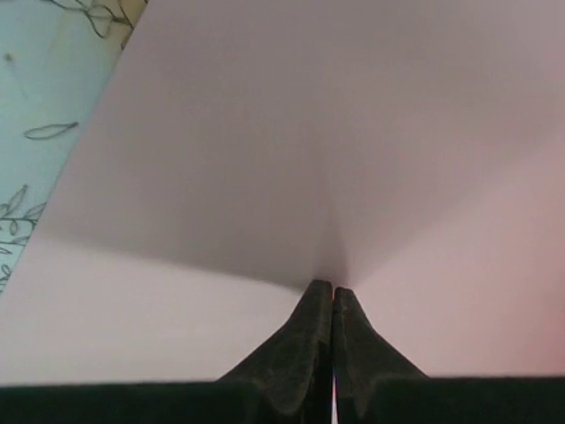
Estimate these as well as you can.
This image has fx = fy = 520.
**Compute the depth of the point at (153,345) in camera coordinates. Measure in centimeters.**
Estimated at 14.3 cm.

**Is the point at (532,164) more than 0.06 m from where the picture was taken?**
Yes

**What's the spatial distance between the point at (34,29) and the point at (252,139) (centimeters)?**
Roughly 4.3 cm.

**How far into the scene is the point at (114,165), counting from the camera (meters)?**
Around 0.104 m.

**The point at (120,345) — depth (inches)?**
About 5.5 in from the camera.

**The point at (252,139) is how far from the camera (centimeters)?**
I'd say 10.8 cm.

